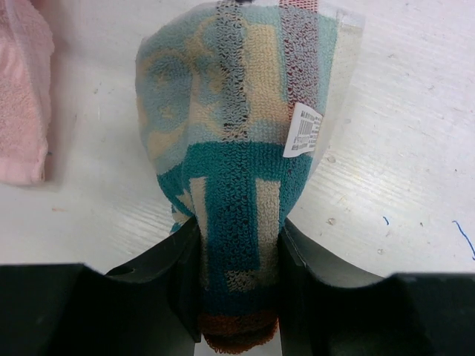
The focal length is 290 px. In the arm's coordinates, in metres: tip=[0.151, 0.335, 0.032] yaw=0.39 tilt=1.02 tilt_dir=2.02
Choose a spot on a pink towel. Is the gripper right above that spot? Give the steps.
Pink towel: at (27, 47)
Spot straight below the gripper: (240, 217)
Error right in the picture ≈ -0.117 m
Error up in the picture ≈ 0.092 m
Picture right, in the arm's axes = (cos(yaw), sin(yaw)) = (cos(0.39), sin(0.39)) = (0.925, 0.380)
Picture up, in the arm's axes = (-sin(yaw), cos(yaw)) = (-0.380, 0.925)
Move = error right · picture right + error up · picture up = -0.117 · (0.925, 0.380) + 0.092 · (-0.380, 0.925) = (-0.143, 0.041) m
New position = tip + move = (0.151, 0.335) + (-0.143, 0.041) = (0.008, 0.376) m
Length of the move = √((-0.143)² + 0.041²) = 0.149 m
Lined up (within 0.02 m)? 0.149 ≥ 0.02, so no
